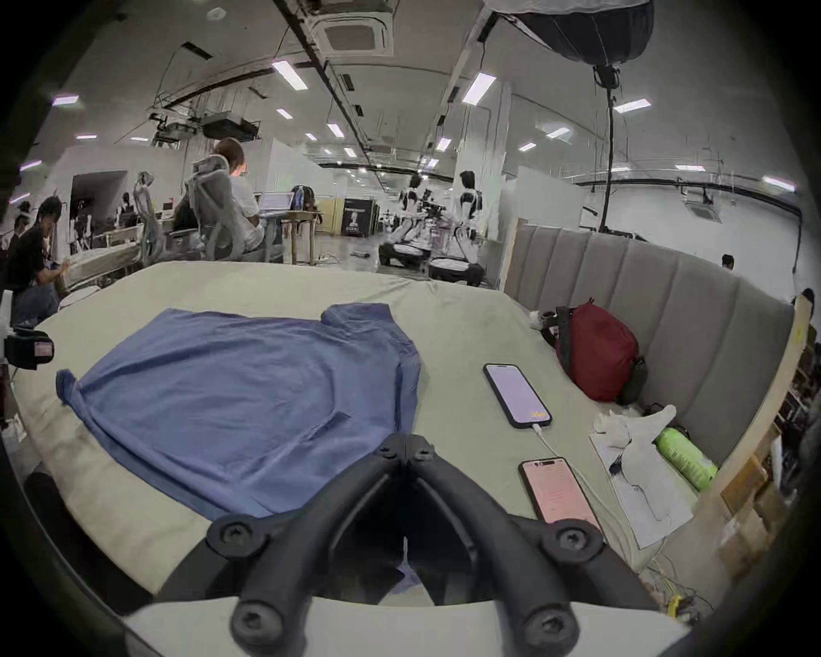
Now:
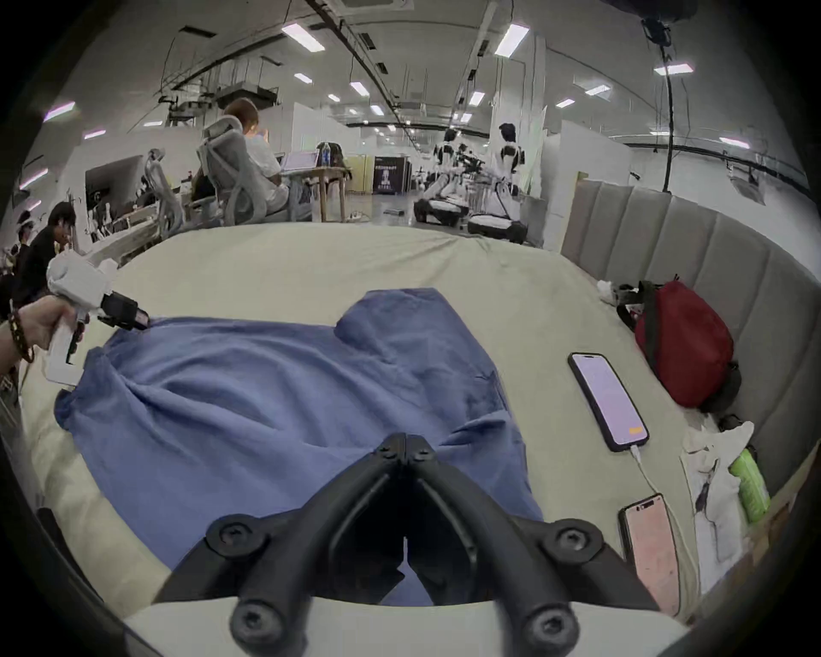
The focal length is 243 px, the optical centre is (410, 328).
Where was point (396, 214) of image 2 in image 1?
[361, 257]
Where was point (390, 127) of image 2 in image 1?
[361, 169]
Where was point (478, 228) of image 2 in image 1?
[437, 271]
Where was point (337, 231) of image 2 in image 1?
[306, 272]
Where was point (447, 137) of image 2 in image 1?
[412, 184]
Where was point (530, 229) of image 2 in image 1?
[488, 270]
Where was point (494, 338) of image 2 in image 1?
[425, 355]
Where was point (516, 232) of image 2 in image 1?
[474, 274]
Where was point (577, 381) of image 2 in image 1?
[489, 382]
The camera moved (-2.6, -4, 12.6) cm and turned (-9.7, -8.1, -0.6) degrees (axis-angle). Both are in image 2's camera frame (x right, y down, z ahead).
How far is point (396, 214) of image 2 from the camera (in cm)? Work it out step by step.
Match in image 1: (361, 257)
Lens distortion: too large to triangulate
Estimated depth ≈ 389.3 cm
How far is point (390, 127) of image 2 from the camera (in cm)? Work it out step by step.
Match in image 1: (361, 169)
Lens distortion: too large to triangulate
Estimated depth ≈ 541.5 cm
